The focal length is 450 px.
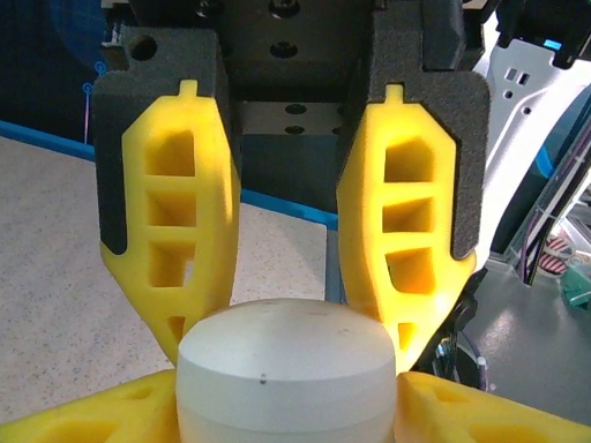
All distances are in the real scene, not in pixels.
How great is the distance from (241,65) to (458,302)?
0.361 meters

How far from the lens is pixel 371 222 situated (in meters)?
0.095

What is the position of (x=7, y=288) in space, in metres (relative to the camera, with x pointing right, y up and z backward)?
(-0.290, -0.068, -0.442)

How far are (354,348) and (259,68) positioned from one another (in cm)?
7.8

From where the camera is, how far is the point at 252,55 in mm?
113

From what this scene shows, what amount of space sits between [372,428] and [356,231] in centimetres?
4.2

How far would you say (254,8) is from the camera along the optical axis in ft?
0.314

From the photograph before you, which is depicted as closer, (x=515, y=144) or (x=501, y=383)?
(x=515, y=144)

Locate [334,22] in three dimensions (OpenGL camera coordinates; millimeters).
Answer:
(8, 44, -100)

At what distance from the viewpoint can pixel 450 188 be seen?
9.5 centimetres

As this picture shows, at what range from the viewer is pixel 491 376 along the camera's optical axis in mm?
531

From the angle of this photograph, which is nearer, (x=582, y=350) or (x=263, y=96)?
(x=263, y=96)

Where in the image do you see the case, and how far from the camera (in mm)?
(285, 399), 64 mm

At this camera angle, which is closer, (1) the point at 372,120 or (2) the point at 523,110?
(1) the point at 372,120

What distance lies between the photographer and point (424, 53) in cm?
9.2

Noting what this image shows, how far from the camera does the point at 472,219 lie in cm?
9.6

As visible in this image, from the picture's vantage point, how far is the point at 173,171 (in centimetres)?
10.1

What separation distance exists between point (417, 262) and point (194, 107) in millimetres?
58
